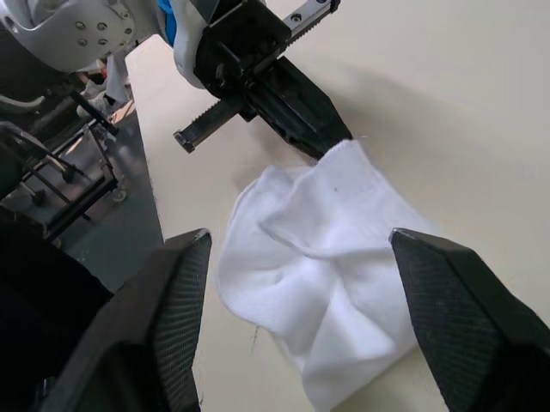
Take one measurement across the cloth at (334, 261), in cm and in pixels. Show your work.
Real span: about 8.8 cm
Edge pixels: (261, 326), (404, 201)
Span in pixels = sqrt((404 - 261)^2 + (326 - 201)^2) = 190 px
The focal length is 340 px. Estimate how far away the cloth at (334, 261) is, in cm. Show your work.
Depth = focal length * real span / span in pixels = 340 * 8.8 / 190 = 15.7 cm
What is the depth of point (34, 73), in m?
0.229
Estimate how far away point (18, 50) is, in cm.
21.2
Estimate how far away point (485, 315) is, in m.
0.061
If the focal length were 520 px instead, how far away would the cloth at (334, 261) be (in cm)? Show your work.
Depth = focal length * real span / span in pixels = 520 * 8.8 / 190 = 24.1 cm
